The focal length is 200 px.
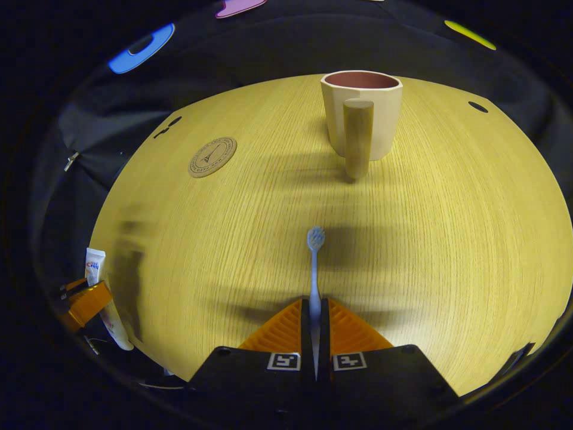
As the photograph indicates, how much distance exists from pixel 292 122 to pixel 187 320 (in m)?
0.33

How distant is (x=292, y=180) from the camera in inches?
8.05

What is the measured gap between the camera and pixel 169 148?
1.167ft

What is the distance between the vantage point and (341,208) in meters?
0.17

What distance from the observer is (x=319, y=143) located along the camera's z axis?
0.22m

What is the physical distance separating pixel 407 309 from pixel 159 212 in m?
0.34

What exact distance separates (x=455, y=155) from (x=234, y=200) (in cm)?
28.3

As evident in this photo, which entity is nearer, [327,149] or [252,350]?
[252,350]

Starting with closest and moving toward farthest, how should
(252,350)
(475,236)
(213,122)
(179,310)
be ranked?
(252,350)
(475,236)
(179,310)
(213,122)

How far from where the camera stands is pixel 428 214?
0.468 ft

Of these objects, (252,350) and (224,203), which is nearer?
(252,350)

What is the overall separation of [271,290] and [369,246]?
94 mm

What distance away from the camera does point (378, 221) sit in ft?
0.51

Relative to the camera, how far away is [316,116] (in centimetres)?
25.8

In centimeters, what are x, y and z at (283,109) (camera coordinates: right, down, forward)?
(-1.1, -21.1, 29.3)

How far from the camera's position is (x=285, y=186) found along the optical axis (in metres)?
0.20

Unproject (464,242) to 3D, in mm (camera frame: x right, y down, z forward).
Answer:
(162, 28, 118)

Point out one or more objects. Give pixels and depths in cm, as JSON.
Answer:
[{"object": "worktop", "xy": [467, 239], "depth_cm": 11.8}, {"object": "coaster", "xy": [212, 156], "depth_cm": 27.3}, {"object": "cup", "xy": [361, 116], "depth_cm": 10.5}, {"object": "toothbrush", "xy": [314, 269], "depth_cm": 15.1}]
